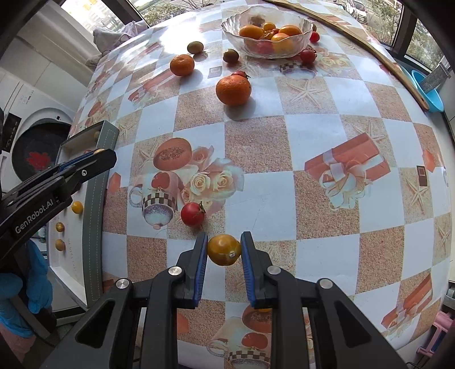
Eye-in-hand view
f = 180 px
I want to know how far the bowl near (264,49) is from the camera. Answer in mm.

154 millimeters

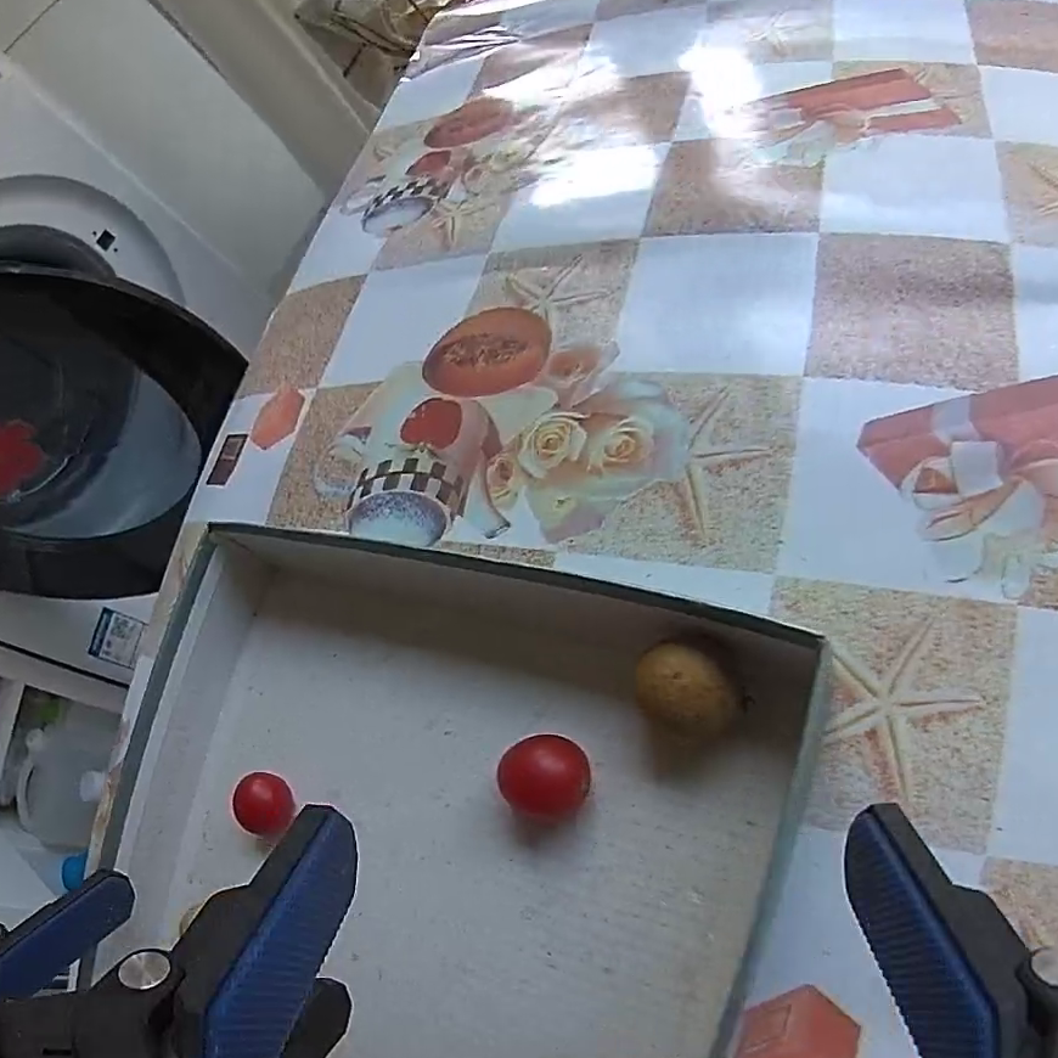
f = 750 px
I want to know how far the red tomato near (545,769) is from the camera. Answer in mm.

179 millimeters

